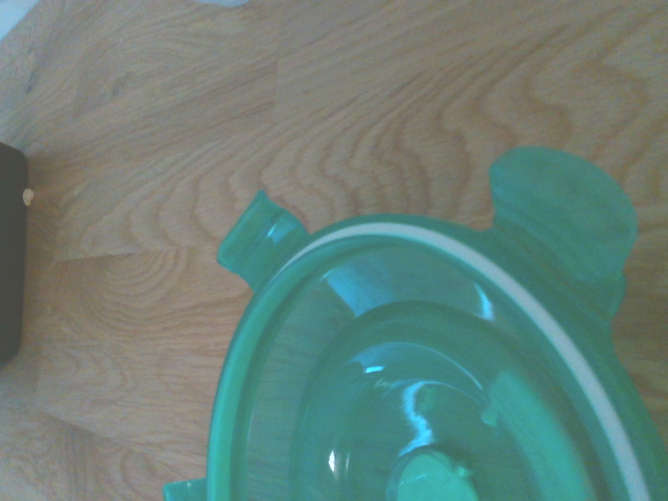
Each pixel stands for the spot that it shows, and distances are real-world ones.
Pixel [363, 395] and pixel [599, 161] sit about 10cm from each other.
Pixel [124, 64] is at a depth of 40cm.
The distance between the lens and pixel [426, 418] is 19cm.
Pixel [18, 425] and pixel [363, 395] differ in depth, and the closer of them is pixel [363, 395].
Measured from the camera, pixel [228, 32] is 31cm away.
The distance from the camera to pixel [93, 77] exceeds that to pixel [599, 161] by 27cm.
